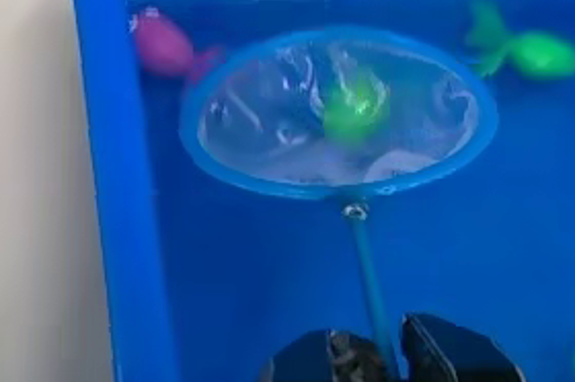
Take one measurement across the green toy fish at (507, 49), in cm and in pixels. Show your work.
Actual size ≈ 3.4 cm
Edge pixels: (470, 30), (562, 77)
Apparent size = sqrt((562 - 470)^2 + (77 - 30)^2) = 103 px
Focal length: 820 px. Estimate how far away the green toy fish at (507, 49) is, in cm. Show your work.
Depth = focal length * actual size / apparent size = 820 * 3.4 / 103 = 27.1 cm
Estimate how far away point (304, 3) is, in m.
0.257
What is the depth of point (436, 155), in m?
0.188
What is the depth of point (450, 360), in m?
0.075
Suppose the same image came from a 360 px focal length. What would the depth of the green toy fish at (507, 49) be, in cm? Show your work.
Depth = focal length * actual size / apparent size = 360 * 3.4 / 103 = 11.9 cm
